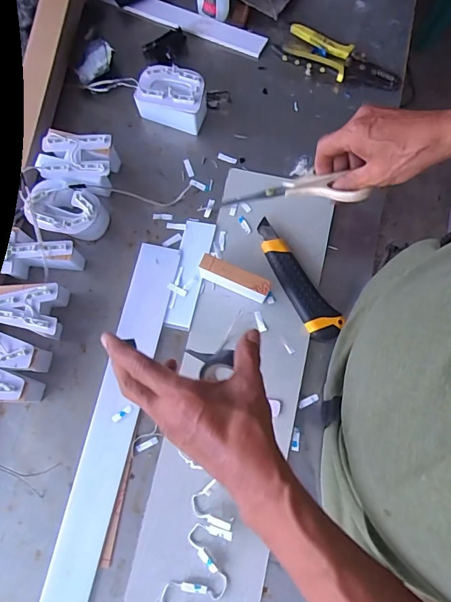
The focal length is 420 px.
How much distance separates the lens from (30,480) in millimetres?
462

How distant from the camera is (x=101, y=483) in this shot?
46.0 centimetres

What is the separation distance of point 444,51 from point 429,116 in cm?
134.4

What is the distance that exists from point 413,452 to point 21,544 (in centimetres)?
42.4

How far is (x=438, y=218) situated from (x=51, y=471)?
4.209ft

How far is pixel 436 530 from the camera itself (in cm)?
25.2

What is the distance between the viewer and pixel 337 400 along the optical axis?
0.387m

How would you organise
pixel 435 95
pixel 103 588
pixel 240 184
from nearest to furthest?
pixel 103 588 < pixel 240 184 < pixel 435 95

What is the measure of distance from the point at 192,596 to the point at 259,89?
61.2 centimetres

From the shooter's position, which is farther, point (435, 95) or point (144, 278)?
point (435, 95)

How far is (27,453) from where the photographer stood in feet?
1.561

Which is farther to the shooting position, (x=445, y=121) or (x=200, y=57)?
(x=200, y=57)

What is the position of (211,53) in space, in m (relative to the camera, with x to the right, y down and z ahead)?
(-0.019, -0.345, 0.587)

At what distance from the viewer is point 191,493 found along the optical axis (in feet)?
1.508

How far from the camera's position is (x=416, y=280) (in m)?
0.334

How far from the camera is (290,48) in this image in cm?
56.8

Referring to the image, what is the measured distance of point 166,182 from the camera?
54.5cm

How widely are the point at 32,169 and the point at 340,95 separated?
0.409 meters

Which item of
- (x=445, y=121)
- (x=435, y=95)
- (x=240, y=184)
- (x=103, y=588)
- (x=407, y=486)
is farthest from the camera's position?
(x=435, y=95)

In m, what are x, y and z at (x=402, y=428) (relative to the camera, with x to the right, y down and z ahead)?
(0.115, 0.082, 0.273)

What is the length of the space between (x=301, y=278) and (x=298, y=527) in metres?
0.274

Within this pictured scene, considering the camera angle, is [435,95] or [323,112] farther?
[435,95]

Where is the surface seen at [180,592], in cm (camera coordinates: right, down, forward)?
(-4.7, 30.2, 43.6)
